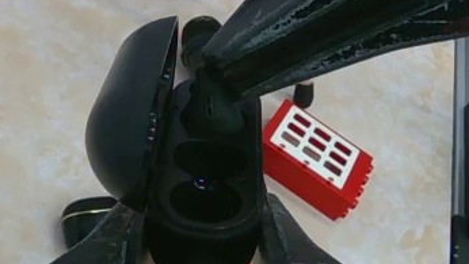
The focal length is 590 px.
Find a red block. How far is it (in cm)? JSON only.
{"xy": [312, 160], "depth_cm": 49.9}
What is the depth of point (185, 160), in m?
0.126
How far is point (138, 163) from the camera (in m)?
0.111
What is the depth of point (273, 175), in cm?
51.3
